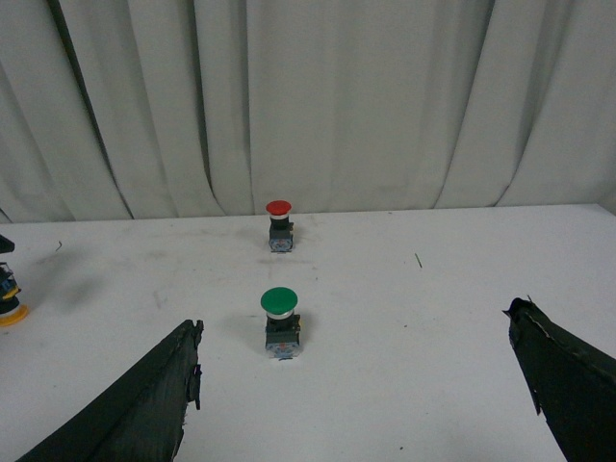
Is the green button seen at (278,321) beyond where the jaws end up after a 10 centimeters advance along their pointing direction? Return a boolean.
True
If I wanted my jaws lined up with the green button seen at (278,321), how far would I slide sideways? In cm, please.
Left: 4.0 centimeters
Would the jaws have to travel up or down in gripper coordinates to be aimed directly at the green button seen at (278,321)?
Down
